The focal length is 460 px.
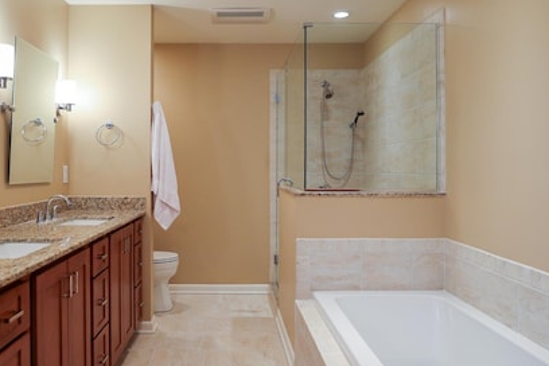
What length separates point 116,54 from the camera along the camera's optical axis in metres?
3.31

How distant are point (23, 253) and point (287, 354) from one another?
1762mm

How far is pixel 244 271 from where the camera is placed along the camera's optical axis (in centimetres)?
447

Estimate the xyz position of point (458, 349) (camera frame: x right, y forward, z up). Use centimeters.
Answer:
(88, 234, -81)

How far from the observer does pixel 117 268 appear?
254 cm

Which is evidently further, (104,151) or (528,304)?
(104,151)

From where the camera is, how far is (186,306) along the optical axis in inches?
158

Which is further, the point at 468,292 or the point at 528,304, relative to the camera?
the point at 468,292

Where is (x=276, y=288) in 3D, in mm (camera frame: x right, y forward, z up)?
(7, 4068, -929)

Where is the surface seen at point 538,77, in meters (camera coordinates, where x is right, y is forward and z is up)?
(1.05, 2.01, 0.42)

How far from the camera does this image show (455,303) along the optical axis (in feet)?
8.34

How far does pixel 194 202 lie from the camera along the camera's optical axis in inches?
173

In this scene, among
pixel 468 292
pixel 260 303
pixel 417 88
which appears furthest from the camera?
pixel 260 303

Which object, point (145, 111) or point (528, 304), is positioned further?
point (145, 111)

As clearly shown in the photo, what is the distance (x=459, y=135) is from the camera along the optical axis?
2.67 metres

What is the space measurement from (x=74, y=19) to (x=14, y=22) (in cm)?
88

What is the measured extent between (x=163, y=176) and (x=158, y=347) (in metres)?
1.22

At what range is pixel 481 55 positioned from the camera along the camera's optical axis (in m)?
2.45

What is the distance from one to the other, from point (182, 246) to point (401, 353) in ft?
8.11

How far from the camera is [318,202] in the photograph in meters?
2.75

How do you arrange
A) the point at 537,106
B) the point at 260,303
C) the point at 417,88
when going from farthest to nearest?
1. the point at 260,303
2. the point at 417,88
3. the point at 537,106

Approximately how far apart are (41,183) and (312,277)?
1776 millimetres

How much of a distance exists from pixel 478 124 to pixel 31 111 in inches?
96.7
